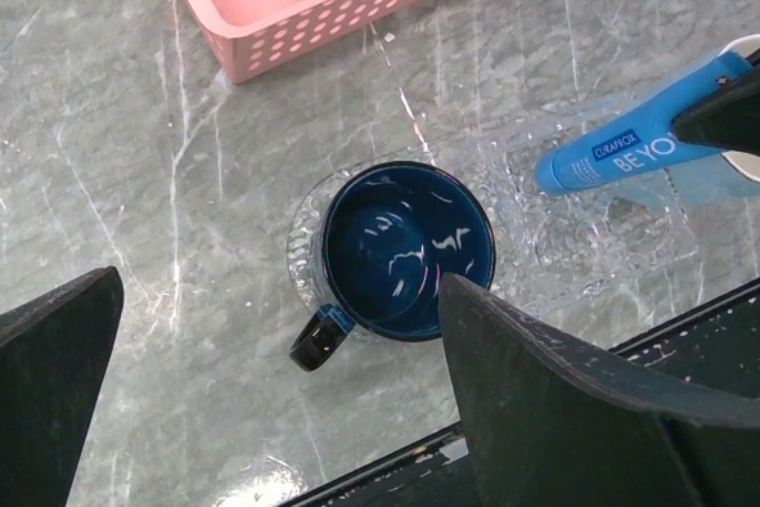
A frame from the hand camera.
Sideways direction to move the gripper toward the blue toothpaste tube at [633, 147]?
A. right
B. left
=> A
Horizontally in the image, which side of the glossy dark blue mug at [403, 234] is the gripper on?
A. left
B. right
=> A
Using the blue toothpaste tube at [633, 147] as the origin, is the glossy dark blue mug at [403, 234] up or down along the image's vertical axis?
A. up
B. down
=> B
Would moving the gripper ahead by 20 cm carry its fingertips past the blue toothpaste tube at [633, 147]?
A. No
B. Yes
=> B
